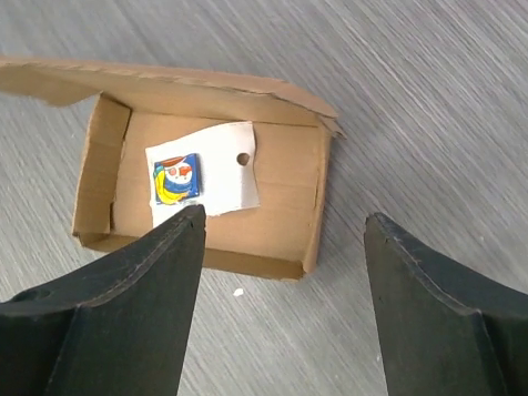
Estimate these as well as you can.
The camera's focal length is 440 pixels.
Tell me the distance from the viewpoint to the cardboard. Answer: 9.8 inches
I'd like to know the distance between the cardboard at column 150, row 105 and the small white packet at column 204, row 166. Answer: 1.9 inches
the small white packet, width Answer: 2.5 inches
